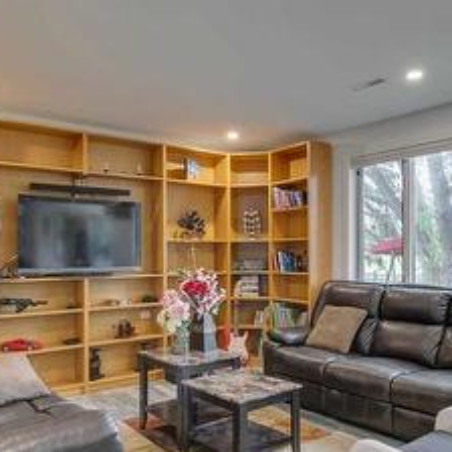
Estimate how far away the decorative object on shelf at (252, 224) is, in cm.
552.3
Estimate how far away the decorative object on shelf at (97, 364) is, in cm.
453.5
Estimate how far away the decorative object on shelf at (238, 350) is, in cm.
487.9
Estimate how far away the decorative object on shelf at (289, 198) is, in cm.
514.8
